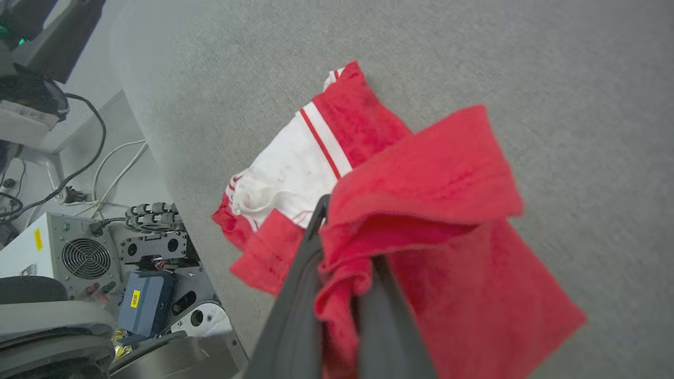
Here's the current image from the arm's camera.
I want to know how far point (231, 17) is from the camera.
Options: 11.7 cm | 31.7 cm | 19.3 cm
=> 31.7 cm
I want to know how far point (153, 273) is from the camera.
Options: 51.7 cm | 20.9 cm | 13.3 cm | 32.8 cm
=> 51.7 cm
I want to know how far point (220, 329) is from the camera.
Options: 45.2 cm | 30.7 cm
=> 45.2 cm
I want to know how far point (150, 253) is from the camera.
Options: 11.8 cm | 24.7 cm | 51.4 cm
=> 51.4 cm
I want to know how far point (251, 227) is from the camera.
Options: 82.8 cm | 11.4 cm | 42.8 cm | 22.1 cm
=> 22.1 cm
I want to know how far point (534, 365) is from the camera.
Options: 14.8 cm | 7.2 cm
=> 14.8 cm
